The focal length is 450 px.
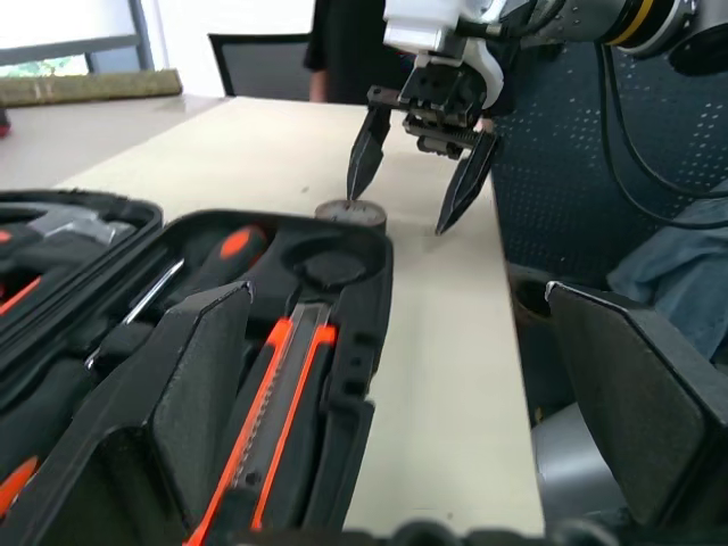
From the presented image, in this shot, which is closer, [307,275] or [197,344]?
[197,344]

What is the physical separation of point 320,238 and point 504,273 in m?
0.117

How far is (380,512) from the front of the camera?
0.151 m

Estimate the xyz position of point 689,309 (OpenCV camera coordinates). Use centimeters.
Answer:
(59.9, 6.5, 81.1)

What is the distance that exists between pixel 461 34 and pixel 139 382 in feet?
0.840

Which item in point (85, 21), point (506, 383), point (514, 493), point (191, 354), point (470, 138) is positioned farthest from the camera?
point (85, 21)

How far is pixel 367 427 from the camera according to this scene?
0.155m

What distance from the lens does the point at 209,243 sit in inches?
10.90

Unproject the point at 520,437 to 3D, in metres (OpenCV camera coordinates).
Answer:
(0.063, 0.065, 0.179)

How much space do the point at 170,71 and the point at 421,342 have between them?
2.328ft

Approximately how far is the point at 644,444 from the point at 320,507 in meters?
0.095

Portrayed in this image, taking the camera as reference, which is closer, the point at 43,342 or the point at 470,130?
the point at 43,342

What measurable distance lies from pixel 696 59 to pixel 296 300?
1.074 feet

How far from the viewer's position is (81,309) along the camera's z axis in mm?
201

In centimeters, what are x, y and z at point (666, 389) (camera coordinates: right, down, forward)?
(4.5, 1.7, 6.5)

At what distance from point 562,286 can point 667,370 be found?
0.035 meters

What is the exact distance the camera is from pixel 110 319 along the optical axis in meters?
0.205

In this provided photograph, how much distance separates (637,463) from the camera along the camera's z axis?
7.1 cm

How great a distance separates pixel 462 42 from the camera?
0.258 m

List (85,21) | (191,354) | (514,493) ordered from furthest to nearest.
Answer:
(85,21) → (514,493) → (191,354)

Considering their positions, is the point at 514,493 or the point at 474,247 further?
the point at 474,247

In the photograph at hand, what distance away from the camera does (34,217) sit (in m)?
0.282

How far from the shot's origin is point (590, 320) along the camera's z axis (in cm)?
8.6
